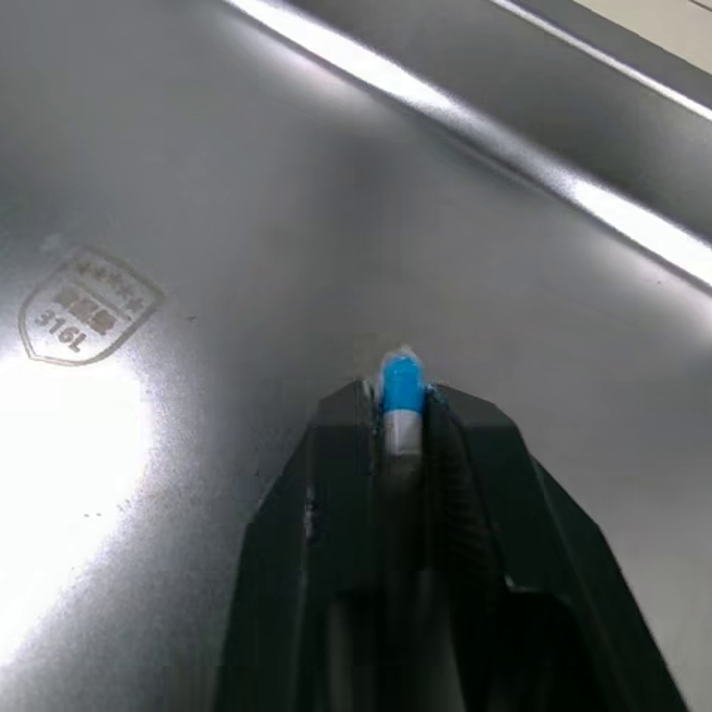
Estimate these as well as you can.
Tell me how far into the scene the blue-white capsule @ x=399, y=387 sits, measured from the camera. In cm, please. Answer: Approximately 10 cm
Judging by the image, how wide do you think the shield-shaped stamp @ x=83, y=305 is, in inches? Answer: Approximately 1 in
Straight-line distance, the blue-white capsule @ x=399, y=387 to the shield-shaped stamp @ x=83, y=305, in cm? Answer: Approximately 6 cm
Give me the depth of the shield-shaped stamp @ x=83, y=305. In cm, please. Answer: Approximately 11 cm
